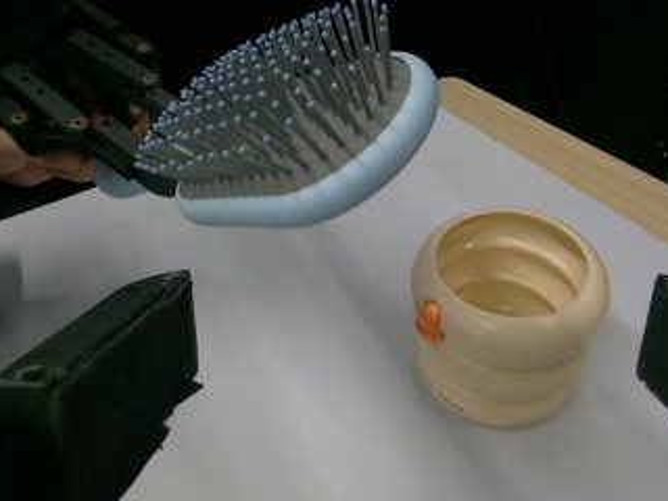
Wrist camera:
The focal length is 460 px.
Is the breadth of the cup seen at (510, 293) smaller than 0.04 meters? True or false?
false
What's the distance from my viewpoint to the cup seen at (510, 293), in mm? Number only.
291
